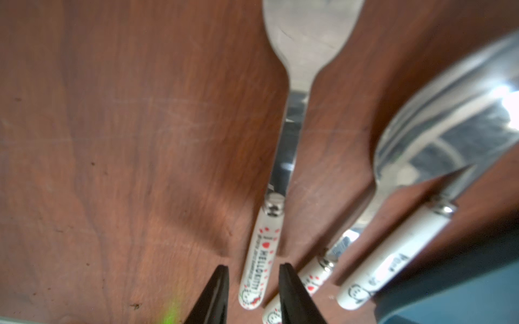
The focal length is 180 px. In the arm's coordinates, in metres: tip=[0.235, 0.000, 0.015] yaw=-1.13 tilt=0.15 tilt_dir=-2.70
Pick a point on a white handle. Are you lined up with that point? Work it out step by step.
White handle: at (256, 266)
Going straight down, the gripper lands at: (257, 265)
Error right in the picture ~ 0.000 m
Error up in the picture ~ 0.007 m
Picture right, in the arm's axes = (cos(yaw), sin(yaw)) = (cos(-1.13), sin(-1.13)) = (0.427, -0.904)
Picture up, in the arm's axes = (-sin(yaw), cos(yaw)) = (0.904, 0.427)
Move = error right * picture right + error up * picture up = 0.000 * (0.427, -0.904) + 0.007 * (0.904, 0.427) = (0.006, 0.003) m
New position = tip + move = (0.235, 0.000) + (0.006, 0.003) = (0.241, 0.003) m
Length of the move = sqrt(0.006**2 + 0.003**2) = 0.007 m
Lined up (within 0.02 m)? 0.007 < 0.02, so yes
